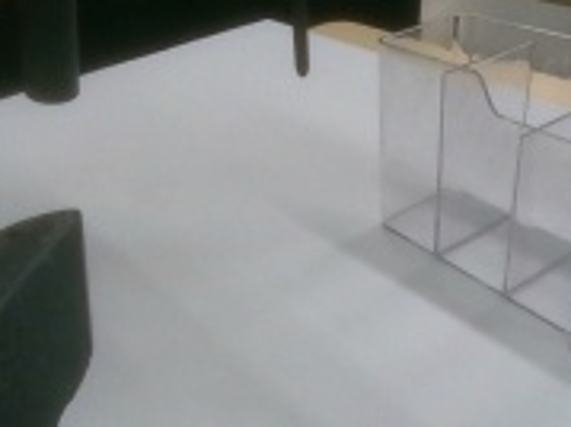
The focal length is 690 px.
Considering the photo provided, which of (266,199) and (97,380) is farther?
(266,199)

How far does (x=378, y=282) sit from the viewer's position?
13.04 inches

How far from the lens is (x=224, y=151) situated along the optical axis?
45.6 cm

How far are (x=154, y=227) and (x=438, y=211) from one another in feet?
0.51

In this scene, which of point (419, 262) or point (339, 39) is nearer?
point (419, 262)

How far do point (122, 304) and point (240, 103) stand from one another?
0.24 meters

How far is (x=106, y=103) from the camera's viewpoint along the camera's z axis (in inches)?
21.07

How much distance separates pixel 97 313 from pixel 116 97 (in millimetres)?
264

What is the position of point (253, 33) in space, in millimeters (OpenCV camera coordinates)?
(-31, -173, 663)

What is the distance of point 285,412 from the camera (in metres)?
0.27

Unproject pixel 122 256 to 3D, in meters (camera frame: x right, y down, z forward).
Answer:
(-0.085, 0.022, 0.361)

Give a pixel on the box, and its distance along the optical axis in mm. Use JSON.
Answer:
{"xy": [534, 141], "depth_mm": 270}

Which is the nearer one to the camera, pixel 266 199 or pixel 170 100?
pixel 266 199

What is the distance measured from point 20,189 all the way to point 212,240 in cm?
14.1

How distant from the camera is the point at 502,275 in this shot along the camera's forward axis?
0.31 meters

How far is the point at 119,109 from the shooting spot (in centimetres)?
52.2

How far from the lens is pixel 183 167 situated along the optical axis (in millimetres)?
442

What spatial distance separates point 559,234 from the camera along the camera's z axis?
0.28 meters
